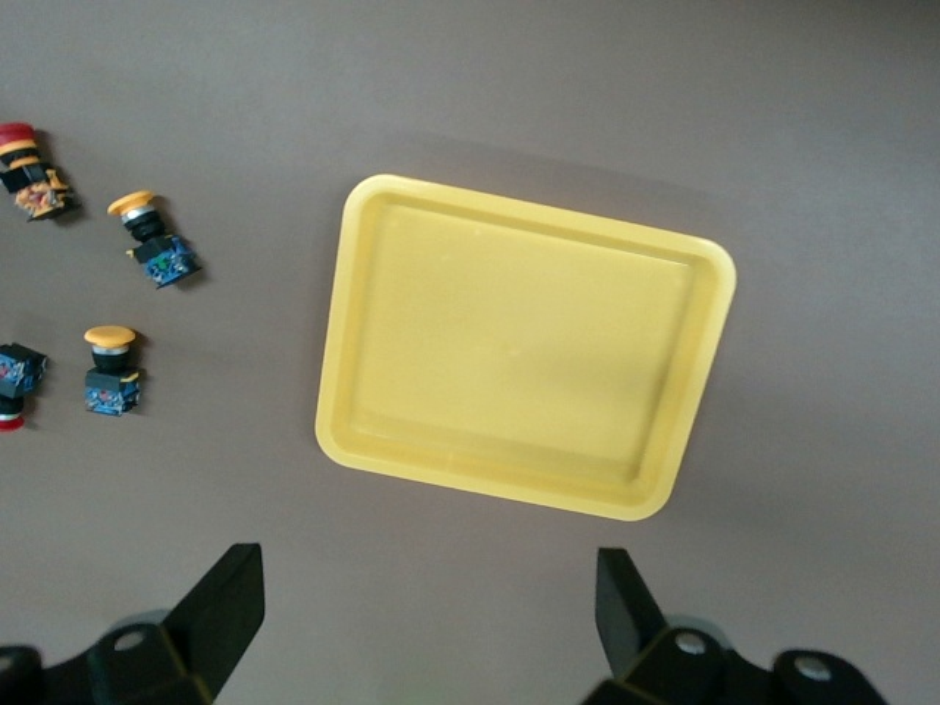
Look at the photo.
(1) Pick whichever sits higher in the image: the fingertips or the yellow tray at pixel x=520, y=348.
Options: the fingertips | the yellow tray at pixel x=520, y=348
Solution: the yellow tray at pixel x=520, y=348
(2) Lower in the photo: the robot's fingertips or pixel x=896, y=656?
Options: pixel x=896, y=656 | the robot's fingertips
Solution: pixel x=896, y=656
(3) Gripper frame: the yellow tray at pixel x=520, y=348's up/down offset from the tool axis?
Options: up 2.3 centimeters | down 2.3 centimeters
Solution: up 2.3 centimeters
